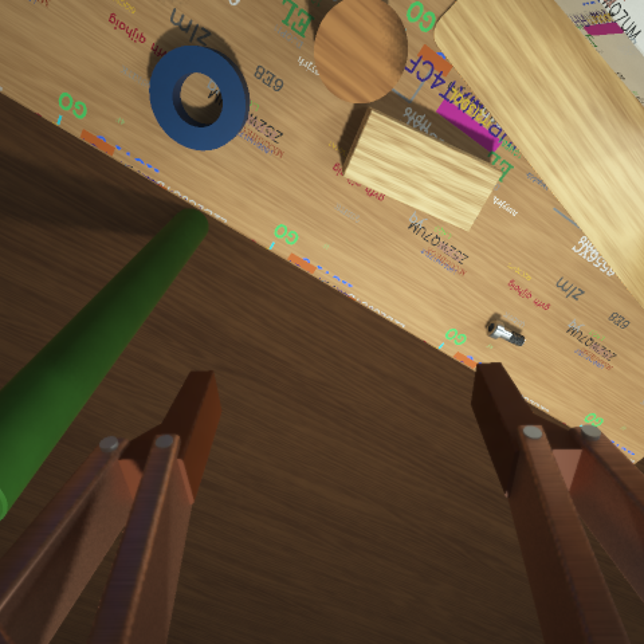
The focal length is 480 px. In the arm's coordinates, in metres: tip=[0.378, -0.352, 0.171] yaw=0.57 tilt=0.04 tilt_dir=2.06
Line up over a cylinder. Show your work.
Cylinder: at (361, 50)
Going straight down, the gripper lands at: (338, 208)
Offset right in the image ≈ 0.014 m
Offset up in the image ≈ 0.102 m
Image right, in the arm's axes = (cos(yaw), sin(yaw)) = (cos(0.57), sin(0.57)) = (0.842, 0.540)
Image up, in the arm's axes = (-sin(yaw), cos(yaw)) = (-0.540, 0.842)
Move = offset right × image right + offset up × image up = 0.014 × (0.842, 0.540) + 0.102 × (-0.540, 0.842) = (-0.043, 0.093) m
Target = tip + move = (0.378, -0.352) + (-0.043, 0.093) = (0.335, -0.259) m
Length of the move = √((-0.043)² + 0.093²) = 0.102 m
Already lined up (within 0.02 m)? 0.102 ≥ 0.02, so no
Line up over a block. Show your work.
Block: at (419, 169)
Going straight down, the gripper lands at: (338, 208)
Offset right in the image ≈ 0.054 m
Offset up in the image ≈ 0.032 m
Image right, in the arm's axes = (cos(yaw), sin(yaw)) = (cos(0.57), sin(0.57)) = (0.842, 0.540)
Image up, in the arm's axes = (-sin(yaw), cos(yaw)) = (-0.540, 0.842)
Move = offset right × image right + offset up × image up = 0.054 × (0.842, 0.540) + 0.032 × (-0.540, 0.842) = (0.028, 0.056) m
Target = tip + move = (0.378, -0.352) + (0.028, 0.056) = (0.406, -0.296) m
Length of the move = √(0.028² + 0.056²) = 0.063 m
Already lined up (within 0.02 m)? 0.063 ≥ 0.02, so no
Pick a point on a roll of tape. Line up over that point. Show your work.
Roll of tape: at (173, 108)
Going straight down, the gripper lands at: (338, 208)
Offset right in the image ≈ -0.104 m
Offset up in the image ≈ 0.075 m
Image right, in the arm's axes = (cos(yaw), sin(yaw)) = (cos(0.57), sin(0.57)) = (0.842, 0.540)
Image up, in the arm's axes = (-sin(yaw), cos(yaw)) = (-0.540, 0.842)
Move = offset right × image right + offset up × image up = -0.104 × (0.842, 0.540) + 0.075 × (-0.540, 0.842) = (-0.128, 0.007) m
Target = tip + move = (0.378, -0.352) + (-0.128, 0.007) = (0.250, -0.345) m
Length of the move = √((-0.128)² + 0.007²) = 0.128 m
Already lined up (within 0.02 m)? 0.128 ≥ 0.02, so no
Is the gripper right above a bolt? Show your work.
Bolt: at (503, 333)
Going straight down, the gripper lands at: (338, 208)
Offset right in the image ≈ 0.132 m
Offset up in the image ≈ -0.106 m
Image right, in the arm's axes = (cos(yaw), sin(yaw)) = (cos(0.57), sin(0.57)) = (0.842, 0.540)
Image up, in the arm's axes = (-sin(yaw), cos(yaw)) = (-0.540, 0.842)
Move = offset right × image right + offset up × image up = 0.132 × (0.842, 0.540) + (-0.106) × (-0.540, 0.842) = (0.168, -0.018) m
Target = tip + move = (0.378, -0.352) + (0.168, -0.018) = (0.546, -0.370) m
Length of the move = √(0.168² + (-0.018)²) = 0.169 m
Lined up (within 0.02 m)? 0.169 ≥ 0.02, so no
